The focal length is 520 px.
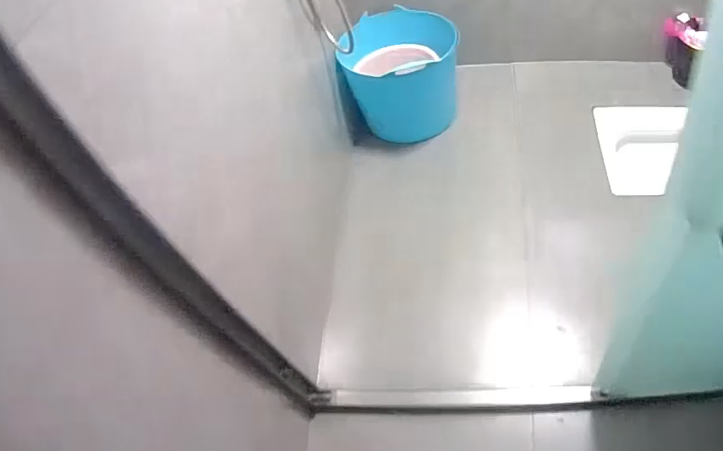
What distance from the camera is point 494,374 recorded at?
1270 mm

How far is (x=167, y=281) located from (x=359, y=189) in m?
1.015

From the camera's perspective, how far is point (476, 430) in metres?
1.210

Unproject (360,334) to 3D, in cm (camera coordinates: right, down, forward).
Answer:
(-0.4, 30.1, 142.3)

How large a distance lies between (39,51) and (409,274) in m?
1.144

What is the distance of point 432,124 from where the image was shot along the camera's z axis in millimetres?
1787

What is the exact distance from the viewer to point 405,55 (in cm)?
166.7

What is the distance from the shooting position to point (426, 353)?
1342 millimetres

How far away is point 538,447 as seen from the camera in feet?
3.750

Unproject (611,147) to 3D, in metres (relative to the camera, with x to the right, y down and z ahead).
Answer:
(0.847, -0.284, 1.629)

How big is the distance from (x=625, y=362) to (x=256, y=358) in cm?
76.3

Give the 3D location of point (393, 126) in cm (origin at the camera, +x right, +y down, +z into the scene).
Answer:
(10.4, -34.1, 177.5)

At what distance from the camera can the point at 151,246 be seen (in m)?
0.754

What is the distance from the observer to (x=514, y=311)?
4.498 feet

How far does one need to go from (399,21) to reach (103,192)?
1330mm

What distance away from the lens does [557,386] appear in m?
1.216
